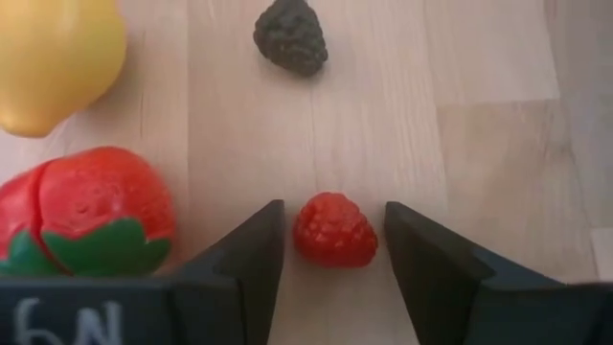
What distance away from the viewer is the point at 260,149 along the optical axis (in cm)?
11.6

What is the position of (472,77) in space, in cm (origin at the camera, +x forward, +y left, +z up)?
(12.0, -6.5, 3.6)

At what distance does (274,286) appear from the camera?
8.5 centimetres

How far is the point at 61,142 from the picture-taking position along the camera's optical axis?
0.117 meters

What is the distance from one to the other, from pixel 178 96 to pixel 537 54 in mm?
141

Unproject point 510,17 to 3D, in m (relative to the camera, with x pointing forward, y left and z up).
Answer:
(0.123, -0.082, 0.062)

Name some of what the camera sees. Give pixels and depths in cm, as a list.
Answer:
- small red raspberry (333, 231): 9.4 cm
- dark berry (290, 35): 10.2 cm
- lemon (53, 62): 8.8 cm

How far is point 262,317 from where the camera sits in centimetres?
7.4

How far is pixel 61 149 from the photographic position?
11.7cm

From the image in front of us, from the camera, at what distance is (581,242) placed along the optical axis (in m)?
0.109

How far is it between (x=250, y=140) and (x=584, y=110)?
127 mm

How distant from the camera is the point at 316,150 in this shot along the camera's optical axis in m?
0.116

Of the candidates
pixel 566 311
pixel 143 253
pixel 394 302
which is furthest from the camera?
pixel 394 302

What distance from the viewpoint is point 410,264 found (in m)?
0.086

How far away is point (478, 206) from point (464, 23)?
2.86 inches

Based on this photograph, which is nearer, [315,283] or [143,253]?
[143,253]
